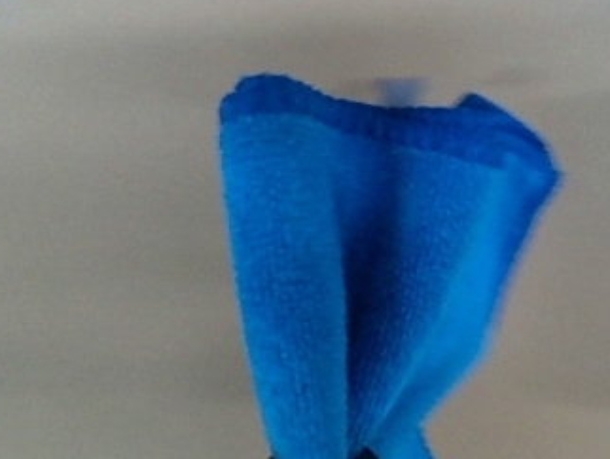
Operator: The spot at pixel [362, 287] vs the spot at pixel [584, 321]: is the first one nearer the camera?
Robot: yes
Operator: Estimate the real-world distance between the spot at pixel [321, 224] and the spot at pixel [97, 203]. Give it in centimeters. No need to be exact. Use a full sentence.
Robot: The Euclidean distance from the spot at pixel [321, 224] to the spot at pixel [97, 203] measures 18 centimeters.
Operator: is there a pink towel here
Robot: no
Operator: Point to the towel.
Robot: [362, 315]
